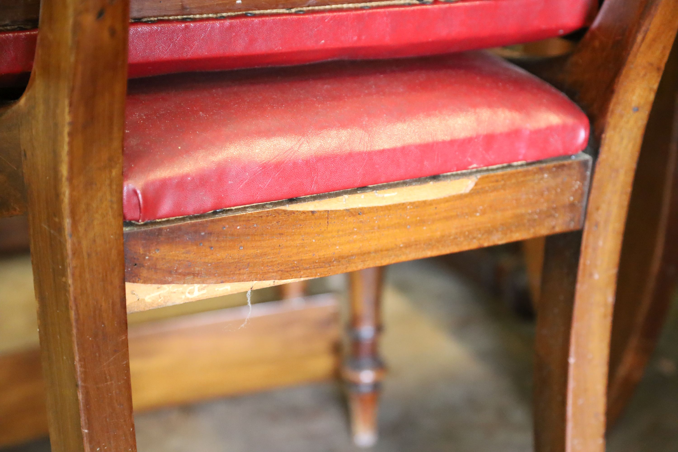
am i right that the red vinyl cushion at (333, 130) is further from camera than the chair leg at (363, 354)
Format: JSON
Answer:
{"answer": false}
am i right that the spot at pixel (621, 130) is further from camera than the spot at pixel (140, 8)
Format: JSON
Answer:
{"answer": true}
How far are the chair leg at (363, 354) and the red vinyl cushion at (333, 130) from each other? I need it in inches. Format: JSON
Answer:
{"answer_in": 26}
